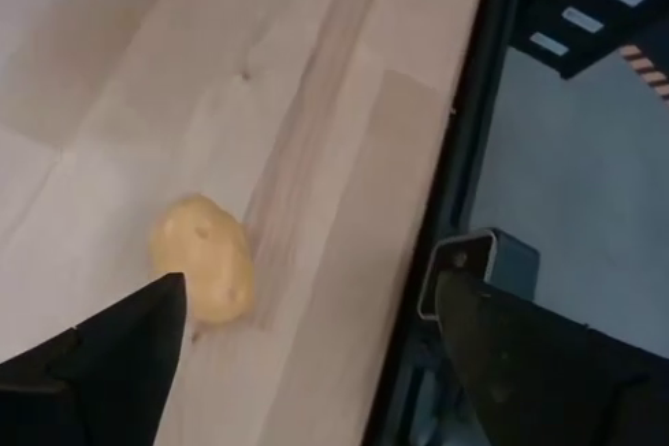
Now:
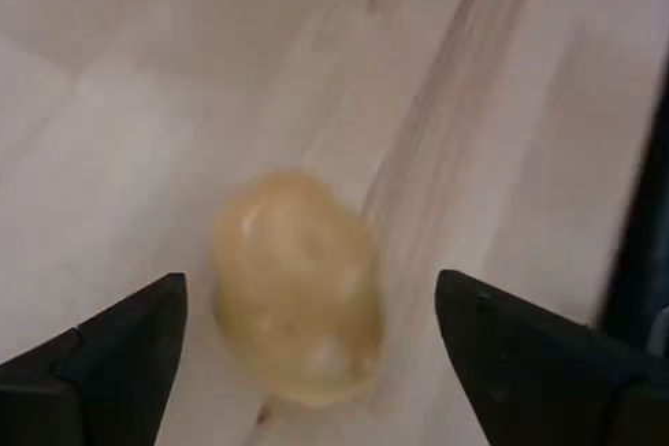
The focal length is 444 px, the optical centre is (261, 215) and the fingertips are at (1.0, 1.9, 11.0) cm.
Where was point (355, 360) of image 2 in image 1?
[232, 291]
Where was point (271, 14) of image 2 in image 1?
[179, 90]
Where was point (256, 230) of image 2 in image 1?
[171, 231]
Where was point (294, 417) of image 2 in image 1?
[212, 335]
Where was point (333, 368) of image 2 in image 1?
[221, 298]
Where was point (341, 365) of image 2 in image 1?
[227, 296]
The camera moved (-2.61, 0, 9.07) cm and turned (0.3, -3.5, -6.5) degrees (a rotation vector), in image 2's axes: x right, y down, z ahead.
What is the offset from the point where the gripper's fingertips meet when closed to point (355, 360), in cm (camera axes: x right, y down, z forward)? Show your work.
Match in image 1: (232, 291)
Lens distortion: small
Corrected for the turn = (232, 291) rotated by (-0.3, 3.5, 6.5) degrees = (251, 291)
Shift in x = 251 - 355 = -104 px
Pixels from centre = 251 - 261 = -10 px
Depth = (focal length * move right - pixels from centre * move ahead) / shift = (444 * (-2.61) - (-10) * 9.07) / (-104) = (-1158.84 - (-90.7)) / (-104) = -1068.14 / (-104) = 10.3 cm
Right of the camera = (x - centre x) * depth / focal length = (355 - 261) * 10.3 / 444 = 2.2 cm
Down from the camera = (y - centre y) * depth / focal length = (360 - 215) * 10.3 / 444 = 3.4 cm
From the fingertips = (right, down, depth) - fingertips = (2.2, 3.4, 10.3) - (1.0, 1.9, 11.0) = (1.2, 1.5, -0.7) cm
Between the fingers? maybe
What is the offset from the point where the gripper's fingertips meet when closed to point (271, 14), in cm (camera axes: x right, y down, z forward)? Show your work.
Match in image 1: (179, 90)
Lens distortion: small
Corrected for the turn = (179, 90) rotated by (-0.3, 3.5, 6.5) degrees = (221, 87)
Shift in y = 87 - 14 = 73 px
Pixels from centre = 87 - 215 = -128 px
Depth = (focal length * move down - pixels from centre * move ahead) / shift = (444 * 0 - (-128) * 9.07) / 73 = (0 - (-1160.96)) / 73 = 1160.96 / 73 = 15.9 cm
Right of the camera = (x - centre x) * depth / focal length = (271 - 261) * 15.9 / 444 = 0.4 cm
Down from the camera = (y - centre y) * depth / focal length = (14 - 215) * 15.9 / 444 = -7.2 cm
From the fingertips = (right, down, depth) - fingertips = (0.4, -7.2, 15.9) - (1.0, 1.9, 11.0) = (-0.6, -9.1, 4.9) cm
Between the fingers? no
